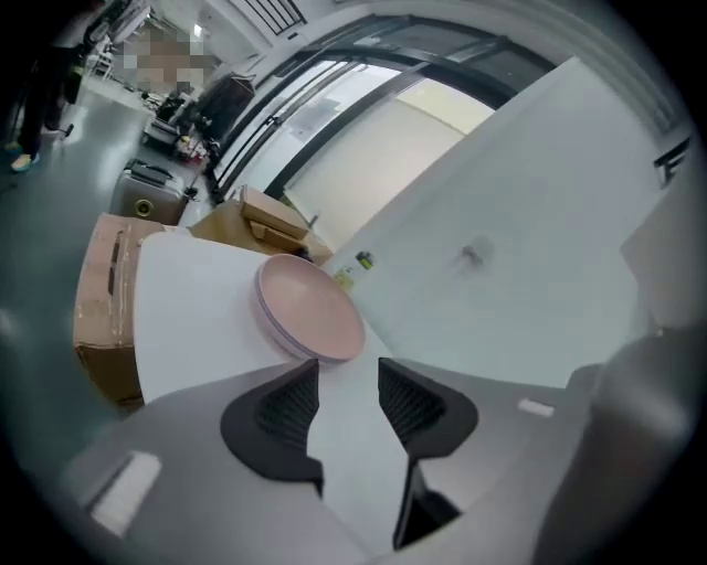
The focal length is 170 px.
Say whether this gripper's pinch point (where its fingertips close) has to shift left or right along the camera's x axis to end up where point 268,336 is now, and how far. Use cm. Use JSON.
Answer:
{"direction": "left", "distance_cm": 12.9}

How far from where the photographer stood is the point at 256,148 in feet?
4.48

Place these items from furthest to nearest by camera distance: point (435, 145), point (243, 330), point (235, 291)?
1. point (435, 145)
2. point (235, 291)
3. point (243, 330)

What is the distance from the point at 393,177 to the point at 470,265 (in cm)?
75.7

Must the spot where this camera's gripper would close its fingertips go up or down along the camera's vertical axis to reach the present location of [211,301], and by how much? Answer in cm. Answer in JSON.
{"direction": "up", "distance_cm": 2.4}

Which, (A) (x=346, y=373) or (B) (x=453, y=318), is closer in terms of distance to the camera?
(A) (x=346, y=373)

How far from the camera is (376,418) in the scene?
25.4 cm

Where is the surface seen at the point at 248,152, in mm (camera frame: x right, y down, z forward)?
(-1113, -1393, 1375)

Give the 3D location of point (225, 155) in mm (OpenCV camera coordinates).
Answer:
(-1683, -1703, 1612)

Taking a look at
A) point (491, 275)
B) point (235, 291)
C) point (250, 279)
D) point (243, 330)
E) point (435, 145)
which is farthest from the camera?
point (435, 145)

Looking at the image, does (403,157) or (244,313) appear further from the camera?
(403,157)

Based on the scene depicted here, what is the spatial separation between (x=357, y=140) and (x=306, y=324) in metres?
1.37

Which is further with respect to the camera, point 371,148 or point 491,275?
point 371,148

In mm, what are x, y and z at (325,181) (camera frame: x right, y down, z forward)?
(-185, -735, 1121)

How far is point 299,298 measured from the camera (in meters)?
0.34

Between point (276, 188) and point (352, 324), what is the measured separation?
1350mm

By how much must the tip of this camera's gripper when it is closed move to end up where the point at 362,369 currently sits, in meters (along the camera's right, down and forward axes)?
(0.020, 0.149, 0.241)

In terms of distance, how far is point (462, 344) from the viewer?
54.0 cm

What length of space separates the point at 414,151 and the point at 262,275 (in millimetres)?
1210

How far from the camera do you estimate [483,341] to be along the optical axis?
1.686 ft

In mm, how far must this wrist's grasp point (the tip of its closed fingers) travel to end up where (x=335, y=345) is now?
207

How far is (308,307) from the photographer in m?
0.34

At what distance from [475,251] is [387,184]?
2.327 feet

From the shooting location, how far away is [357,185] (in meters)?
1.04

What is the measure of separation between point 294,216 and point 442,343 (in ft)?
2.59

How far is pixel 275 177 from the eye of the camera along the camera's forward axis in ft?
3.81

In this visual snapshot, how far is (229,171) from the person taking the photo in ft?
4.88
